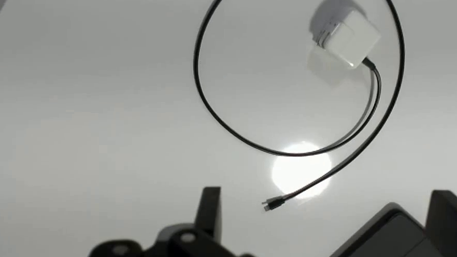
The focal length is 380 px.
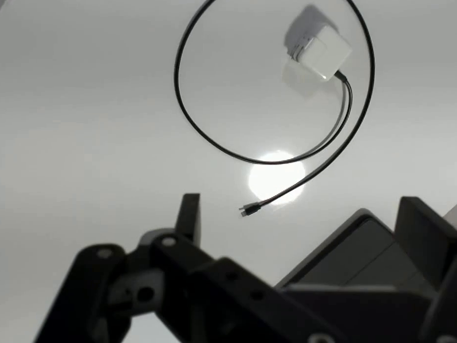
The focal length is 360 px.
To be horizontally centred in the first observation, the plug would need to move left.
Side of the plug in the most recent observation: right.
